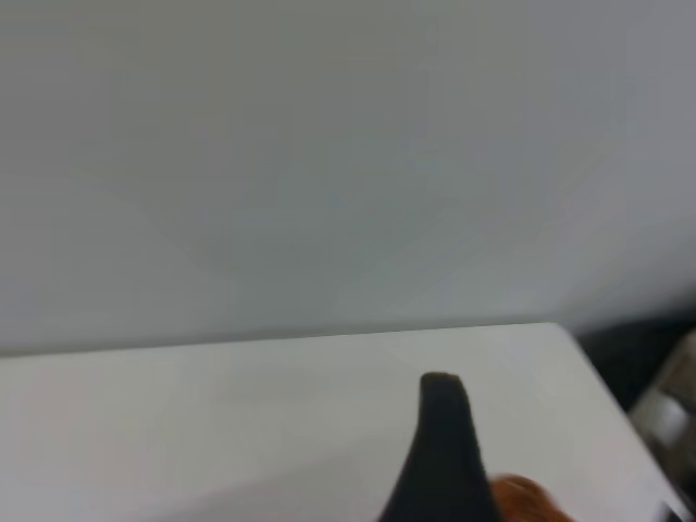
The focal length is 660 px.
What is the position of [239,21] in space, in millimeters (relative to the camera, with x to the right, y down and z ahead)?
(-66, -142, 383)

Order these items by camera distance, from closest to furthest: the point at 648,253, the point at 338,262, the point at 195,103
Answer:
1. the point at 195,103
2. the point at 338,262
3. the point at 648,253

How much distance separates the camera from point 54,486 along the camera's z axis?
1.633 feet

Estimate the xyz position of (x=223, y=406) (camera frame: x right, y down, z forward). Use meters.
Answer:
(-0.119, 0.124, 0.603)

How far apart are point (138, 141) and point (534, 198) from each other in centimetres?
37.6

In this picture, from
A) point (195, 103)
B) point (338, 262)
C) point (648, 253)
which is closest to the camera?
point (195, 103)

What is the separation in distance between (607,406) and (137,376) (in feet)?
1.92

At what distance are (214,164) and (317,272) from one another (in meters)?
0.18

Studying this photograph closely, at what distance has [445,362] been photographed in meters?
0.77

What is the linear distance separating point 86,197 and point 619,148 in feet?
1.51

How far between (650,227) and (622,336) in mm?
372

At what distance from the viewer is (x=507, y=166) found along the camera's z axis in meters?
0.58

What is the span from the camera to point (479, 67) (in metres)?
0.47

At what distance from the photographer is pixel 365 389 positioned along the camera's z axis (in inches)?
27.15

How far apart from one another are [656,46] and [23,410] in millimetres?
568

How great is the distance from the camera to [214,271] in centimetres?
56.9

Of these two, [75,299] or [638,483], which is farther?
[638,483]

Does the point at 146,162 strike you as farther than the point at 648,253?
No

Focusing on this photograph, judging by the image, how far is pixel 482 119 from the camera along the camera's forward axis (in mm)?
515

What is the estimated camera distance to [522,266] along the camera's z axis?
0.76 metres

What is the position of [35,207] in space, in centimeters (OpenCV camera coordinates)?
(-21.5, -4.2, 45.3)

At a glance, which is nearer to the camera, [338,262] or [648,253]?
[338,262]

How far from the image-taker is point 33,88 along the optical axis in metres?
0.38
